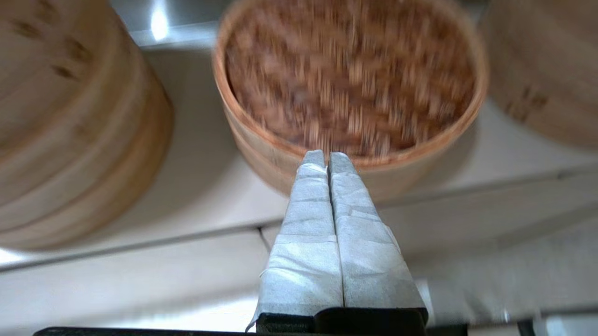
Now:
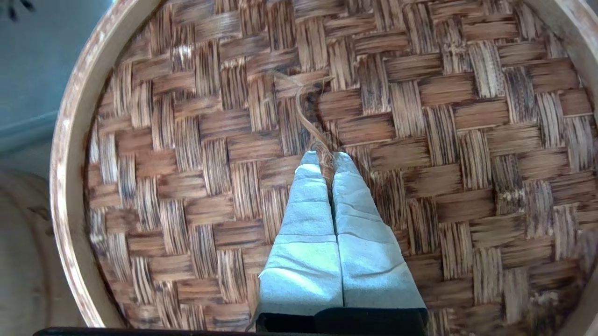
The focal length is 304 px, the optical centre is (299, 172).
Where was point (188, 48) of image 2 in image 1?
out of view
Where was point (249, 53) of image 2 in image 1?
out of view
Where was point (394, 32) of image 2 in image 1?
out of view
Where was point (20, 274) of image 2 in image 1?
[145, 82]
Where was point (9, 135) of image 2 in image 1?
[138, 41]
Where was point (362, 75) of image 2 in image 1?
out of view
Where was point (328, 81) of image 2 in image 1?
out of view
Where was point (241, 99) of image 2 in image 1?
out of view
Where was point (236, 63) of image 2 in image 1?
out of view
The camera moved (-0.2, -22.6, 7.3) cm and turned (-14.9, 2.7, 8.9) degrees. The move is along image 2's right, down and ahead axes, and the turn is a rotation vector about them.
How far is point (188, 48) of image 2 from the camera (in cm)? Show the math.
In image 1: out of view, so can't triangulate
Estimated depth ≈ 16.0 cm
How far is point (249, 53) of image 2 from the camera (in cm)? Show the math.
In image 1: out of view, so can't triangulate
Estimated depth ≈ 15.5 cm
